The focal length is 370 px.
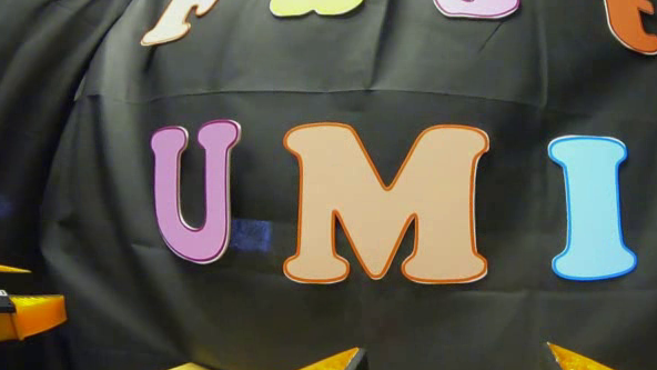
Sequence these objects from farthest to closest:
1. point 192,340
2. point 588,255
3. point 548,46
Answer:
1. point 192,340
2. point 548,46
3. point 588,255

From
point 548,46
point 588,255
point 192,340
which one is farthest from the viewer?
point 192,340

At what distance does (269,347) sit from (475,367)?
0.420m

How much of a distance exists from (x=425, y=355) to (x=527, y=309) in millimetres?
211

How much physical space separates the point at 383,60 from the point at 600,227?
1.870 ft

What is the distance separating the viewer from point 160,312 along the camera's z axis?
2.663 ft

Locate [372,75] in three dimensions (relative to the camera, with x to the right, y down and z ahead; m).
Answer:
(0.078, -0.253, 0.699)

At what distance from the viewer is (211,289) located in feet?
2.420

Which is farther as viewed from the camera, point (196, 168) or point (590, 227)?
point (196, 168)

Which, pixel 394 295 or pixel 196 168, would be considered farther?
pixel 196 168

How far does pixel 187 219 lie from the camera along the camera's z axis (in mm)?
776

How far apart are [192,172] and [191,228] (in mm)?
137

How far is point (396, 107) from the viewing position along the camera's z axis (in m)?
0.670

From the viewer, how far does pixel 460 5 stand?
69.2cm

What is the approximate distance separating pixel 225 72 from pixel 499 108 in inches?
24.99

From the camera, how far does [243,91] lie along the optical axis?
78.3cm

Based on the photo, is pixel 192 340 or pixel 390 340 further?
pixel 192 340

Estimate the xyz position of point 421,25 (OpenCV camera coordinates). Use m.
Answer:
(0.177, -0.404, 0.706)

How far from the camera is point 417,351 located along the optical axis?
57.8 cm

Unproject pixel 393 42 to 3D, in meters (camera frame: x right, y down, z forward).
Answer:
(0.119, -0.347, 0.712)

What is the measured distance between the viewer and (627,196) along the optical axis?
48.5 cm

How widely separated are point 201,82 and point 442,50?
580 mm

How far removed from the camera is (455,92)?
2.116 ft
